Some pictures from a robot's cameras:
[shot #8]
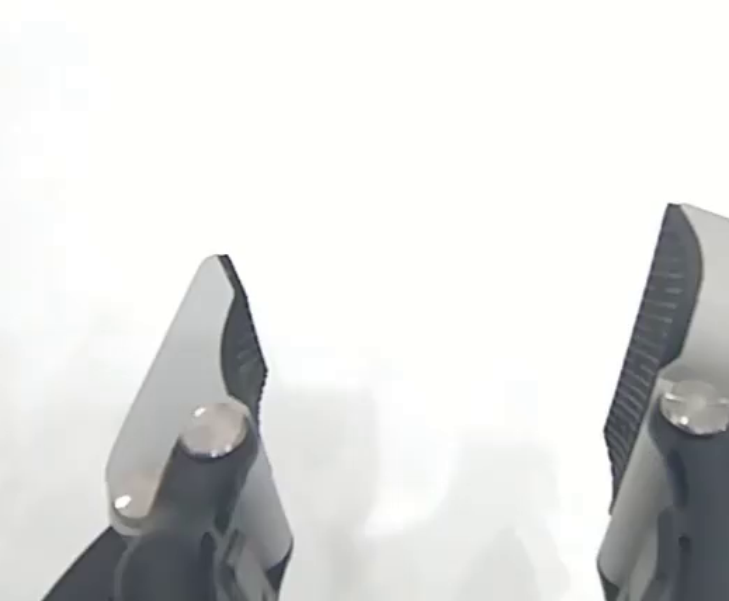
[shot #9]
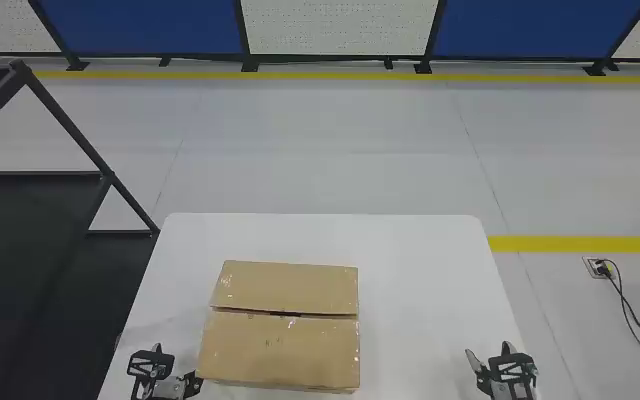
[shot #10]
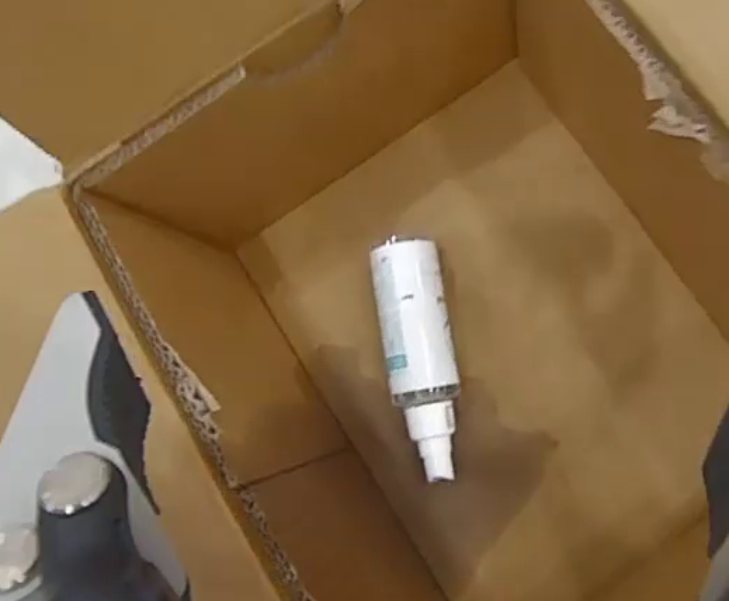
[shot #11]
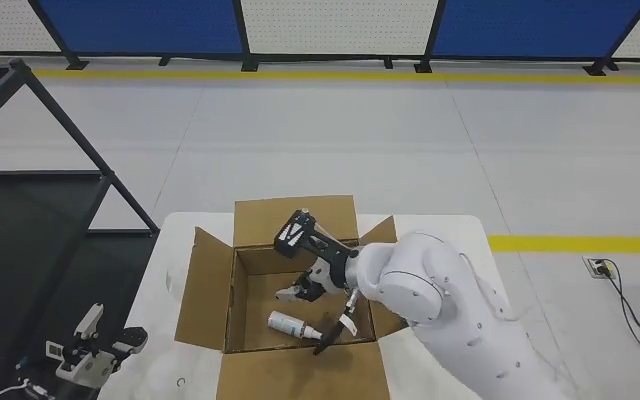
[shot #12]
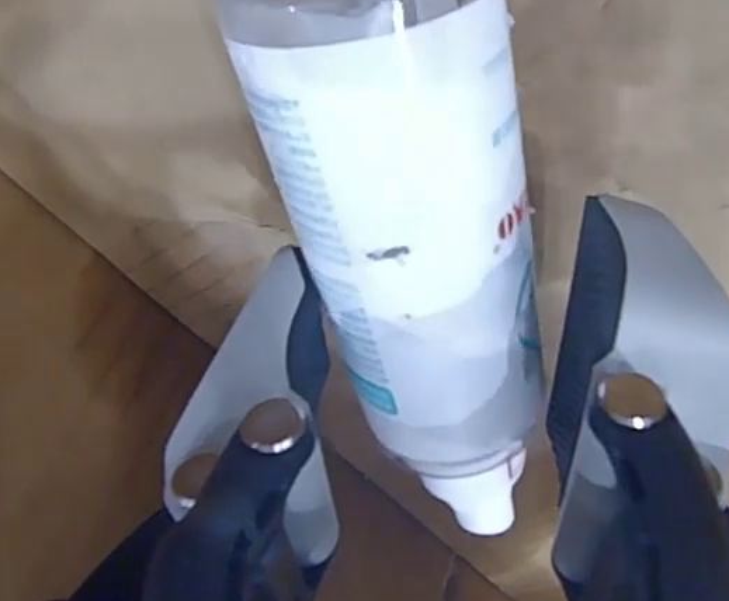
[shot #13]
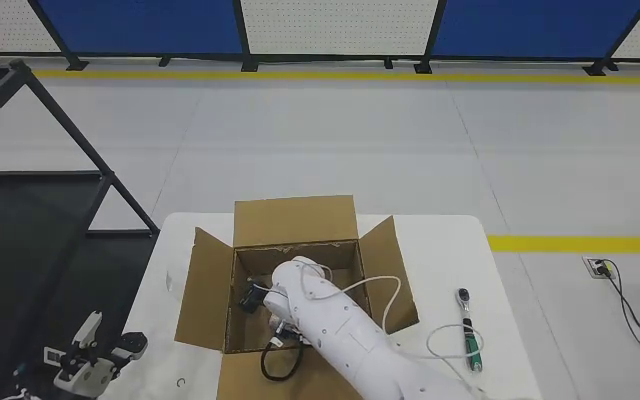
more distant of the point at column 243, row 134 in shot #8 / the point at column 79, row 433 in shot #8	The point at column 243, row 134 in shot #8
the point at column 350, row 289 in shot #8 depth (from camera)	8.5 inches
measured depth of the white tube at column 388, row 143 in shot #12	3.5 inches
